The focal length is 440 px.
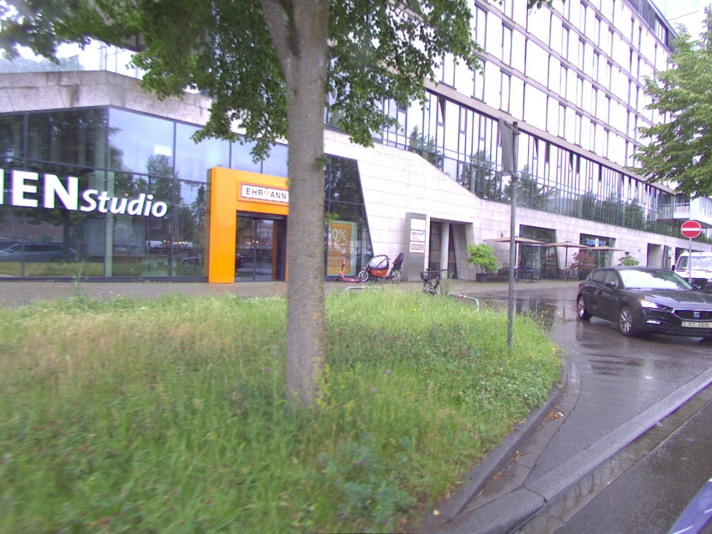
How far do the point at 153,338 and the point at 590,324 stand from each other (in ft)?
30.3

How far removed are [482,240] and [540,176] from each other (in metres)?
8.68

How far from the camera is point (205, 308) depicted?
24.2ft

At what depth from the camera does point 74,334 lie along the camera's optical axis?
524 centimetres

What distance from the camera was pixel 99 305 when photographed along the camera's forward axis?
778cm

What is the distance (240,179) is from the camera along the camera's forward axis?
16.3 metres

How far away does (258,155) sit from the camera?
23.0 feet

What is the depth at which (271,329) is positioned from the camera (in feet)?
21.9

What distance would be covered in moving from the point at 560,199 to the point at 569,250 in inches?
160

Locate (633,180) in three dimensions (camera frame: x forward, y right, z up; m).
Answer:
(44.31, 28.35, 8.49)

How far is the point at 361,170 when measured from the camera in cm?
2058

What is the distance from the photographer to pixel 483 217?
2704cm

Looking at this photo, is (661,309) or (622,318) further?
(622,318)

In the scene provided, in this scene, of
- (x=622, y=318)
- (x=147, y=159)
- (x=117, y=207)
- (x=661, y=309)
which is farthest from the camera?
(x=147, y=159)

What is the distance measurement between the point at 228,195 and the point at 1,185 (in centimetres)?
635

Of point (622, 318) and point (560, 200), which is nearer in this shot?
point (622, 318)

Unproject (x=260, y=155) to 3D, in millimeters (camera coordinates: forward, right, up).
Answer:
(7053, -1512, 1700)

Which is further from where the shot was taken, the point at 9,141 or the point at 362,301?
the point at 9,141

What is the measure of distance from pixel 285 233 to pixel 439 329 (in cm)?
1194

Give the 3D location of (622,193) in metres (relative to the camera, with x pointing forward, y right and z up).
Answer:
(42.36, 26.04, 6.86)

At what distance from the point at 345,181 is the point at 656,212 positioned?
44.9m

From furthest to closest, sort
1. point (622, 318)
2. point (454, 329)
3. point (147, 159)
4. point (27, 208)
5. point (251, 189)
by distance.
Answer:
point (147, 159) → point (251, 189) → point (27, 208) → point (622, 318) → point (454, 329)

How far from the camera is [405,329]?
23.5ft
